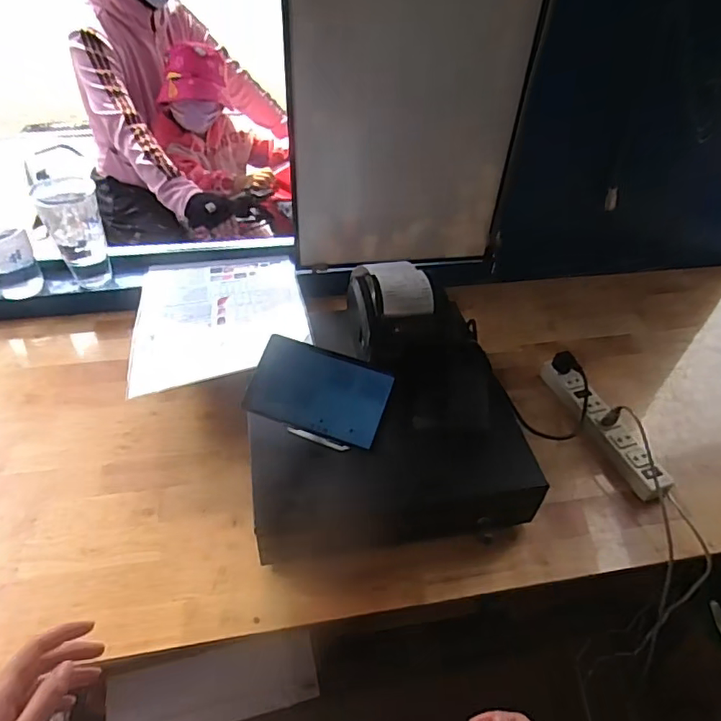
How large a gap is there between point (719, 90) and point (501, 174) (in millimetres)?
415

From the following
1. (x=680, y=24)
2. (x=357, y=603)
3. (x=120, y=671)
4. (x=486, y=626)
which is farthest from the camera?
(x=486, y=626)

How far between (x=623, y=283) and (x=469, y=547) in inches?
35.77

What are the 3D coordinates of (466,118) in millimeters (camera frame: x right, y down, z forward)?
(195, -445, 981)

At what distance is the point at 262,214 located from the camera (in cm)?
136.1

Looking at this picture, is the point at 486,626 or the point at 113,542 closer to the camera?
the point at 113,542

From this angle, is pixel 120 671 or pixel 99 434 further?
pixel 120 671

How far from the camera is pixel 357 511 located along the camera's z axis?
720mm

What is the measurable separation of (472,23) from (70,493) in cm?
98.6

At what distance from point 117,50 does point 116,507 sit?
1.22 meters

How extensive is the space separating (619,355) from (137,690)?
124.7cm

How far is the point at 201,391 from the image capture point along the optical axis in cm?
95.8

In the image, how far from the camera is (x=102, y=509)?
779 mm

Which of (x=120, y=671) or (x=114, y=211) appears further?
(x=114, y=211)

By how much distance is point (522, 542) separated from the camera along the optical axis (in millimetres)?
743

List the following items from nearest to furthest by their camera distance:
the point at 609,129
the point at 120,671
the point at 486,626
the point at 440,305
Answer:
the point at 440,305, the point at 609,129, the point at 120,671, the point at 486,626

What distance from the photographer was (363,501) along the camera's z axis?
0.72 meters

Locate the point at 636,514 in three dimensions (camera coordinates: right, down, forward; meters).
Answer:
(0.421, 0.235, 0.815)

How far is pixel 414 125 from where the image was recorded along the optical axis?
0.99m

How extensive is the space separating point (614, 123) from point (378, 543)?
2.971 feet

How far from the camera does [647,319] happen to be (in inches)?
48.23

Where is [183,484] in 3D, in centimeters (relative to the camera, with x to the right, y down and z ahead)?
(-26.9, 18.9, 81.2)

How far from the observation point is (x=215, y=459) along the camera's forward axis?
85.4 cm
